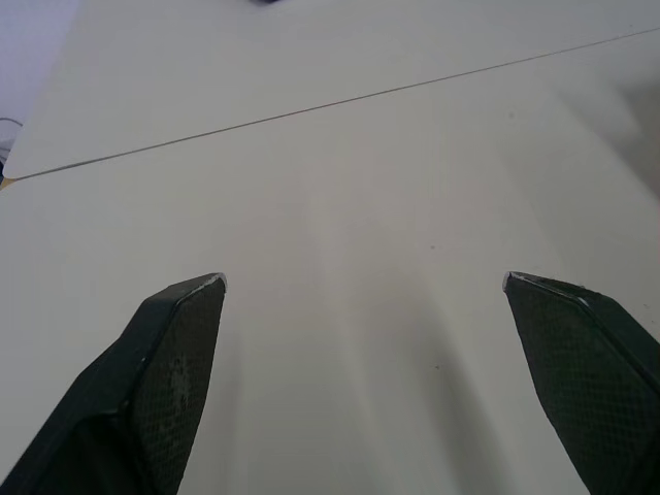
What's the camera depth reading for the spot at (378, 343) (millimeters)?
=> 155 millimetres
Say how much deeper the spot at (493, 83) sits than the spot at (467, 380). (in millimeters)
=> 108 millimetres
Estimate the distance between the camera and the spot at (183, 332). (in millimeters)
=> 72 millimetres
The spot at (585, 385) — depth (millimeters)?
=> 70 millimetres
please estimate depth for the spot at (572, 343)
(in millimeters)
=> 73 millimetres
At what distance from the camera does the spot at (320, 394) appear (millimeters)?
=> 145 millimetres
